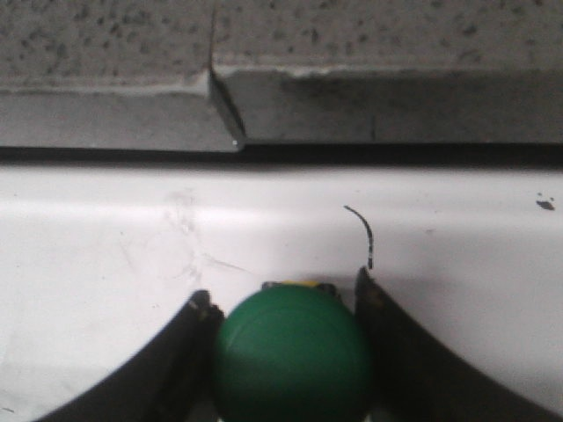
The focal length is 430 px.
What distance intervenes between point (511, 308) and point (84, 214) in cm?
18.1

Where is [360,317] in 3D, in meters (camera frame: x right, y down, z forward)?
(0.020, 0.029, 0.106)

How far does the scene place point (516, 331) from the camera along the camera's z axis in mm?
165

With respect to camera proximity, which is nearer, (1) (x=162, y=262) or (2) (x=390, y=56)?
(2) (x=390, y=56)

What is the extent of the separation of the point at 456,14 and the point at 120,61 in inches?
2.92

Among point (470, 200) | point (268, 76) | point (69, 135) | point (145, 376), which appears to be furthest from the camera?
point (470, 200)

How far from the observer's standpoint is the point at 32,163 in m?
0.203

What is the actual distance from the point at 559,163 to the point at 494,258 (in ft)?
0.156

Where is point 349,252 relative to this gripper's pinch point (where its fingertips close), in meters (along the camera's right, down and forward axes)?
(0.026, -0.011, 0.061)

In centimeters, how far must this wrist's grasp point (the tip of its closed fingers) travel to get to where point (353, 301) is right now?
6.4

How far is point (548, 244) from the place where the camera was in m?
0.170

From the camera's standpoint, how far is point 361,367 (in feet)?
0.311

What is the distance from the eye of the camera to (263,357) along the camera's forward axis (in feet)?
0.312

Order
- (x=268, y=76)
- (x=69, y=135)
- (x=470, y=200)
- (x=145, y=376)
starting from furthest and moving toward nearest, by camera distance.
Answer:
(x=470, y=200), (x=69, y=135), (x=268, y=76), (x=145, y=376)

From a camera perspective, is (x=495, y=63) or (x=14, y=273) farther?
(x=14, y=273)

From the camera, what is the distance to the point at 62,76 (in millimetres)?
100

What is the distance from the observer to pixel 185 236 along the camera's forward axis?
187 millimetres

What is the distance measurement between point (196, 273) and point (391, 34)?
0.415 feet

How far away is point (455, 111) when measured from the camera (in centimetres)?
11.1

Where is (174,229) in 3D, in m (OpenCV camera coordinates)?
(-0.045, 0.012, 0.188)

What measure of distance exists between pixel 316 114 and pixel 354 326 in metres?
0.056

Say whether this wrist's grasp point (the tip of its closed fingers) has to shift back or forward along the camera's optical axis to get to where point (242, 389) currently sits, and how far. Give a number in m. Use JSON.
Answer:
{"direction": "back", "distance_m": 0.024}

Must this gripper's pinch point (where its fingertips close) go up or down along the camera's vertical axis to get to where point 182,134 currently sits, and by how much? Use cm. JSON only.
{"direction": "up", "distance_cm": 5.2}

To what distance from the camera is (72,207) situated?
0.195m

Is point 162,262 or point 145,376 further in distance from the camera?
point 162,262

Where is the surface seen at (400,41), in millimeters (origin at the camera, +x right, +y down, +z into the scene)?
(26, -34, 93)
